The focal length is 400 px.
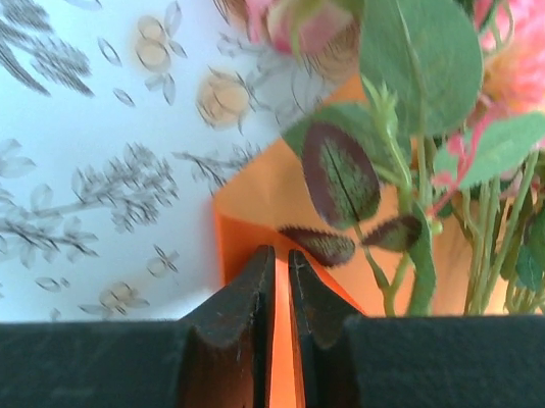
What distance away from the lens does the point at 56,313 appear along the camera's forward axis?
0.368 feet

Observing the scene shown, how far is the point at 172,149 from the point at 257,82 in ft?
0.124

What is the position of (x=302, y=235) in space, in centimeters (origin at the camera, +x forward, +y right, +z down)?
(15.1, 1.1, 1.2)

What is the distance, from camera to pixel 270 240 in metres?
0.150

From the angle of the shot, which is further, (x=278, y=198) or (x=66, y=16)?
(x=278, y=198)

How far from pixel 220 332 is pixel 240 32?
0.315 feet

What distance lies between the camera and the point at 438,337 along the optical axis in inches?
1.29

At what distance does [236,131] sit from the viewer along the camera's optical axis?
0.135m

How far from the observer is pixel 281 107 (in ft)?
0.471

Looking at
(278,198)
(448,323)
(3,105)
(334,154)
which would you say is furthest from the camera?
(278,198)

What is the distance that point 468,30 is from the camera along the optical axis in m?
0.101

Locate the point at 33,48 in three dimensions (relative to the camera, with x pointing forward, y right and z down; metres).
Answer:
(0.097, -0.058, -0.038)

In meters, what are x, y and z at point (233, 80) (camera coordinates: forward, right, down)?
(0.130, -0.013, -0.040)

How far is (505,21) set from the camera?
0.128 metres

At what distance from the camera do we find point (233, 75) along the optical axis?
130 millimetres

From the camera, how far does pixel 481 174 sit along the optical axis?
0.142 meters

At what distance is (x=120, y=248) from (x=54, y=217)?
0.020m

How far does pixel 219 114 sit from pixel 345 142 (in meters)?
0.041

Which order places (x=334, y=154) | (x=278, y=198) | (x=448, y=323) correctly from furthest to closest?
1. (x=278, y=198)
2. (x=334, y=154)
3. (x=448, y=323)

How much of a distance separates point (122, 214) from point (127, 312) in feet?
0.103

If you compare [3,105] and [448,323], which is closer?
[448,323]

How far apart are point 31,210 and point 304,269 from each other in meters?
0.075

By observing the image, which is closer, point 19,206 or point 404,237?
point 19,206
